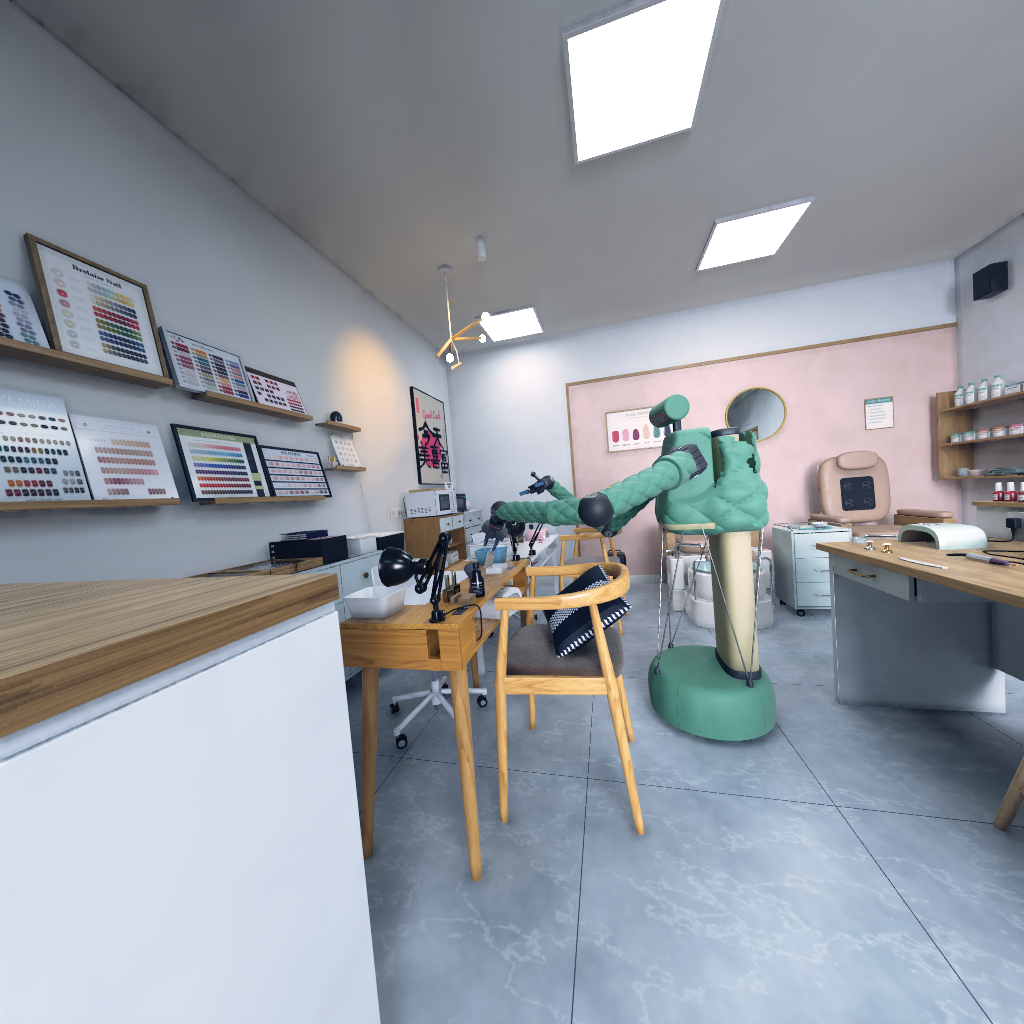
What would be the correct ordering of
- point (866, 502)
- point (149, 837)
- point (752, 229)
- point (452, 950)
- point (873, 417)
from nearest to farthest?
point (149, 837) < point (452, 950) < point (752, 229) < point (866, 502) < point (873, 417)

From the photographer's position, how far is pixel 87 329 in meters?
1.33

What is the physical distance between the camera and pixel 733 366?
380.2 cm

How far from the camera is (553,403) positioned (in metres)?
4.28

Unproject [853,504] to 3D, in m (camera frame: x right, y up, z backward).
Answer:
(3.071, 0.067, -3.319)

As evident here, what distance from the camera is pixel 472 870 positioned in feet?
3.51

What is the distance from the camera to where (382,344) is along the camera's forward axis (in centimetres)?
326.3

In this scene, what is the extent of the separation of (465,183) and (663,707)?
2962 mm

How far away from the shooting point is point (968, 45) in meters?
1.62

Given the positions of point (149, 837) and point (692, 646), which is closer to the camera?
point (149, 837)

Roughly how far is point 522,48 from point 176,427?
7.037 feet

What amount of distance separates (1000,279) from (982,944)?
446.4 centimetres

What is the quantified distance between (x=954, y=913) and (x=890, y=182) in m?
3.67

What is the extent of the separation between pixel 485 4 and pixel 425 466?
2946 mm

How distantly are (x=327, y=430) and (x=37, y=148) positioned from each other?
1488 millimetres

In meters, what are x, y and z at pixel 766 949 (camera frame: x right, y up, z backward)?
(0.593, -1.019, -0.859)

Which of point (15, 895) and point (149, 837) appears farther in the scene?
point (149, 837)

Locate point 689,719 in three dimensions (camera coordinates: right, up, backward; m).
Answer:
(0.763, -0.892, -1.587)

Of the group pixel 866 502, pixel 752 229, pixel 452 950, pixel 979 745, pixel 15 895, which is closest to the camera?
pixel 15 895

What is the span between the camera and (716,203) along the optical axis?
7.936 ft

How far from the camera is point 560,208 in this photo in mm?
2352

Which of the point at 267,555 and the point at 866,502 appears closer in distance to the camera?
the point at 267,555

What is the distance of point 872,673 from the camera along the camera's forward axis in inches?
66.59
